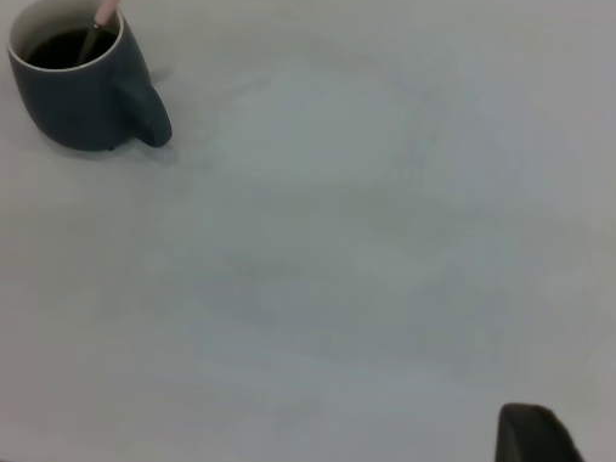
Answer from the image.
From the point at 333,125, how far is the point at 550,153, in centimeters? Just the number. 17.5
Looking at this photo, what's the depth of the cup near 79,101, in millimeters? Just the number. 523
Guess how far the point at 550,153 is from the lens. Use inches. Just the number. 23.4
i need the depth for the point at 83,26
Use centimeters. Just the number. 56.2
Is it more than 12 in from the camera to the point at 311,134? yes
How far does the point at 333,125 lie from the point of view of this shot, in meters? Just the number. 0.606
